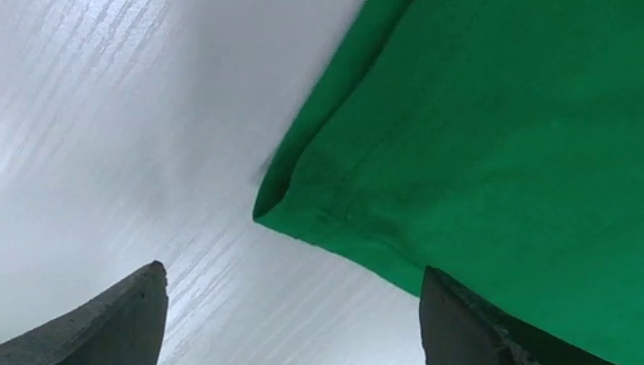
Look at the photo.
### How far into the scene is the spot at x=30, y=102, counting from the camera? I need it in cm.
14.4 centimeters.

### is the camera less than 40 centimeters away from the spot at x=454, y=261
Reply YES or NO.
YES.

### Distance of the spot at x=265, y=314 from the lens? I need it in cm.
18.9 centimeters.

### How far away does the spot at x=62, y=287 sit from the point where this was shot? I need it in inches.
7.0 inches.

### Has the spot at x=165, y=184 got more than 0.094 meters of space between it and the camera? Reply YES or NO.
YES.

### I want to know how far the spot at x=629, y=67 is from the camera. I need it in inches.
5.7 inches.

